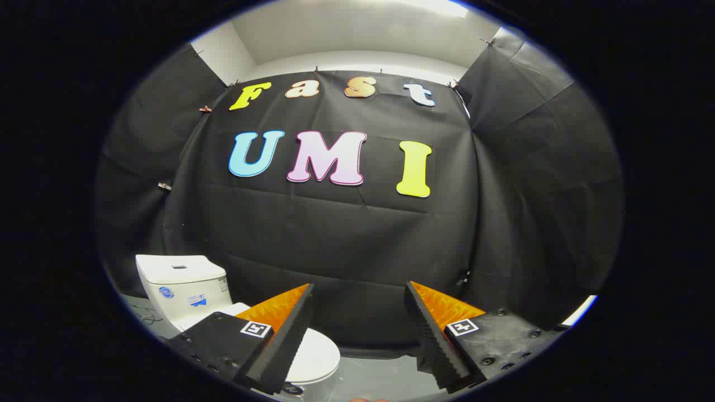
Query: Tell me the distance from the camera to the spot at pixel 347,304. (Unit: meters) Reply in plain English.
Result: The distance from the camera to the spot at pixel 347,304 is 0.702 metres.
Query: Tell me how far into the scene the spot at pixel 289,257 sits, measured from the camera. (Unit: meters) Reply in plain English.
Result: The depth of the spot at pixel 289,257 is 0.739 metres.
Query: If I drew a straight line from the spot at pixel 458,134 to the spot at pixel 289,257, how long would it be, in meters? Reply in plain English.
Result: The vector from the spot at pixel 458,134 to the spot at pixel 289,257 has a length of 1.154 metres.
